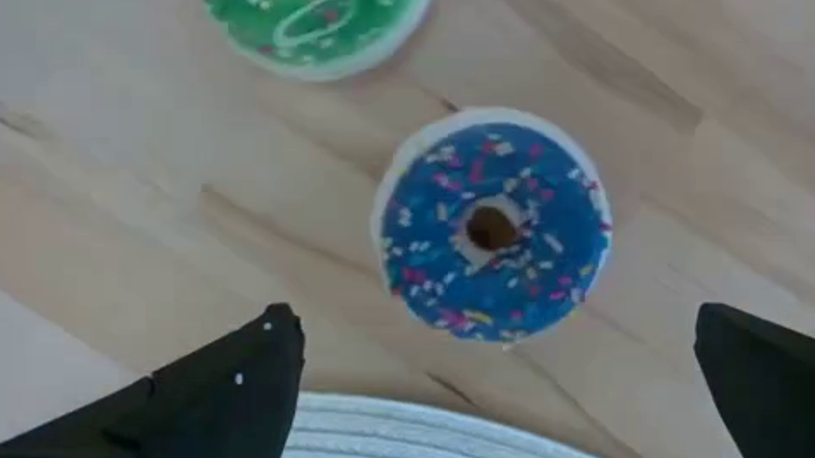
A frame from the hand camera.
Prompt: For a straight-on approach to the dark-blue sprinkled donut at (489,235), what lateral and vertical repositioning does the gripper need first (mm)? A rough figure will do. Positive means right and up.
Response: [-2, 15]

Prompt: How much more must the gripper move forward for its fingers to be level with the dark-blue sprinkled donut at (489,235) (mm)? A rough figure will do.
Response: 10

